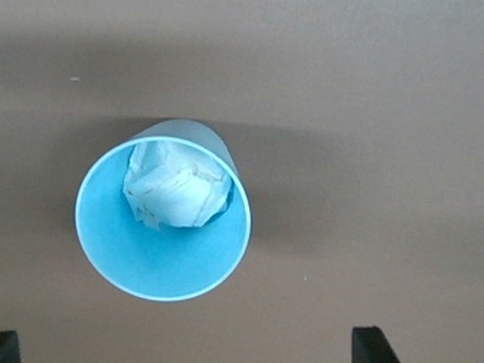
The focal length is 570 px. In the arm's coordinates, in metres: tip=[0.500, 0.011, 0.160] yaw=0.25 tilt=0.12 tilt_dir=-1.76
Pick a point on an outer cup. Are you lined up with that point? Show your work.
Outer cup: at (168, 263)
Spot straight below the gripper: (215, 184)
Gap right in the image ≈ -0.023 m
Gap up in the image ≈ -0.033 m
Image right, in the arm's axes = (cos(yaw), sin(yaw)) = (cos(0.25), sin(0.25)) = (0.969, 0.247)
Image up, in the arm's axes = (-sin(yaw), cos(yaw)) = (-0.247, 0.969)
Move = gap right × image right + gap up × image up = -0.023 × (0.969, 0.247) + (-0.033) × (-0.247, 0.969) = (-0.014, -0.038) m
Target = tip + move = (0.500, 0.011) + (-0.014, -0.038) = (0.486, -0.027) m
Length of the move = √((-0.014)² + (-0.038)²) = 0.040 m
Lined up (within 0.02 m)? 0.040 ≥ 0.02, so no
